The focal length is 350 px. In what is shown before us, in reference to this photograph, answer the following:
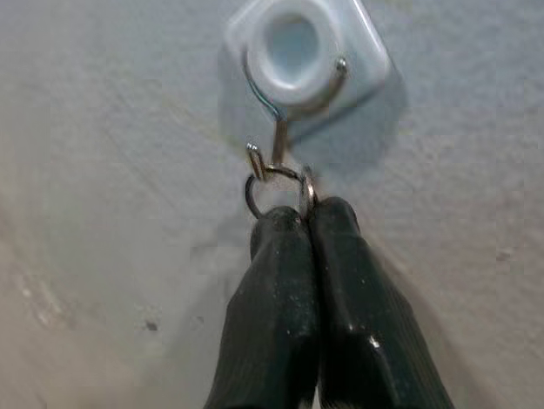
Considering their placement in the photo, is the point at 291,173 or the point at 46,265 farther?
the point at 46,265

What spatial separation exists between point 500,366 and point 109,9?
17.7 cm

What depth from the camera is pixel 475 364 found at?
0.108 m

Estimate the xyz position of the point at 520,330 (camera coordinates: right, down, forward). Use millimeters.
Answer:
(70, 35, 99)

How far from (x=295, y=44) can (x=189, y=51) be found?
0.043 meters

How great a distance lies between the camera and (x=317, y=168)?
0.108 m

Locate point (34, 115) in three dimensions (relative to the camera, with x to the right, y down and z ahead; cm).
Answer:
(-11.5, -4.3, 16.9)

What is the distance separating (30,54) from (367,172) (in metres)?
0.156

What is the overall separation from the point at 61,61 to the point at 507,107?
0.164 m

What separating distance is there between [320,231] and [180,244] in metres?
0.083

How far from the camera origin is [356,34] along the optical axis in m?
0.087

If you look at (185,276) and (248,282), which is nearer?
(248,282)

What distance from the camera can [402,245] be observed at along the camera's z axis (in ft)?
0.346

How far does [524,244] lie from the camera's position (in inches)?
3.58

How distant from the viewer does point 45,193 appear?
7.34 inches

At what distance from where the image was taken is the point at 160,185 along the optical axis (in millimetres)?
148

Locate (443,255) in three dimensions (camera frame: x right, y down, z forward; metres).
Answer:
(0.050, 0.015, 0.101)

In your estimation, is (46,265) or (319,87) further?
(46,265)

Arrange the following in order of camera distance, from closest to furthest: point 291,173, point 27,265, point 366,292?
point 366,292, point 291,173, point 27,265

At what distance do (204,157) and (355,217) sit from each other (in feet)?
0.198

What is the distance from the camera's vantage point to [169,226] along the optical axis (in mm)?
154

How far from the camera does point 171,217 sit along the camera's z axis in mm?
151

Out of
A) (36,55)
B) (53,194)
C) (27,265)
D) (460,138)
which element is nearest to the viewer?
(460,138)
